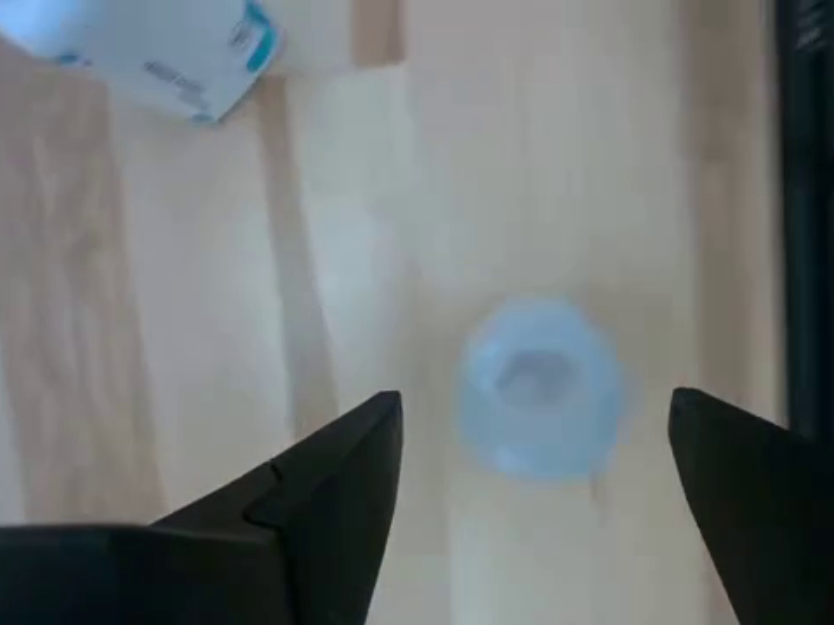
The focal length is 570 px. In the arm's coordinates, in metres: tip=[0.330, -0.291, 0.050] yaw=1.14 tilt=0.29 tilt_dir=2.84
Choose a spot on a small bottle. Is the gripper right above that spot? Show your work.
Small bottle: pixel (544, 391)
Where the gripper would land: (526, 373)
Offset right in the image ≈ 0.005 m
Offset up in the image ≈ -0.004 m
Image right, in the arm's axes = (cos(yaw), sin(yaw)) = (cos(1.14), sin(1.14)) = (0.418, 0.909)
Image up, in the arm's axes = (-sin(yaw), cos(yaw)) = (-0.909, 0.418)
Move = offset right · image right + offset up · image up = 0.005 · (0.418, 0.909) + (-0.004) · (-0.909, 0.418) = (0.006, 0.003) m
Target = tip + move = (0.330, -0.291) + (0.006, 0.003) = (0.336, -0.288) m
Length of the move = √(0.006² + 0.003²) = 0.007 m
Lined up (within 0.02 m)? 0.007 < 0.02, so yes
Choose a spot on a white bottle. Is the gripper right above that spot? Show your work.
White bottle: pixel (183, 51)
Where the gripper would land: (526, 373)
Offset right in the image ≈ -0.078 m
Offset up in the image ≈ 0.079 m
Image right, in the arm's axes = (cos(yaw), sin(yaw)) = (cos(1.14), sin(1.14)) = (0.418, 0.909)
Image up, in the arm's axes = (-sin(yaw), cos(yaw)) = (-0.909, 0.418)
Move = offset right · image right + offset up · image up = -0.078 · (0.418, 0.909) + 0.079 · (-0.909, 0.418) = (-0.104, -0.038) m
Target = tip + move = (0.330, -0.291) + (-0.104, -0.038) = (0.226, -0.329) m
Length of the move = √((-0.104)² + (-0.038)²) = 0.111 m
Lined up (within 0.02 m)? 0.111 ≥ 0.02, so no
